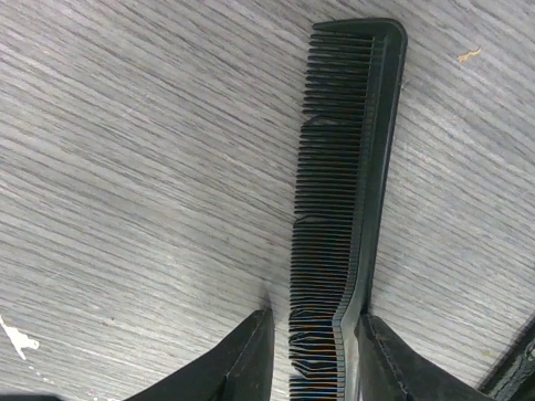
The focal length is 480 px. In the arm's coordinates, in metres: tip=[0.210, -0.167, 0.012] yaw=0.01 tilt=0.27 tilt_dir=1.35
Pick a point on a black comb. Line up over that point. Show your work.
Black comb: at (356, 45)
Where the gripper would land: (312, 321)
Error right in the image ≈ 0.011 m
Error up in the image ≈ 0.081 m
Image right, in the arm's axes = (cos(yaw), sin(yaw)) = (cos(0.01), sin(0.01)) = (1.000, 0.010)
Image up, in the arm's axes = (-sin(yaw), cos(yaw)) = (-0.010, 1.000)
Move = error right × image right + error up × image up = 0.011 × (1.000, 0.010) + 0.081 × (-0.010, 1.000) = (0.010, 0.081) m
New position = tip + move = (0.210, -0.167) + (0.010, 0.081) = (0.220, -0.086) m
Length of the move = √(0.010² + 0.081²) = 0.082 m
Lined up before the move (within 0.02 m)? 0.082 ≥ 0.02, so no
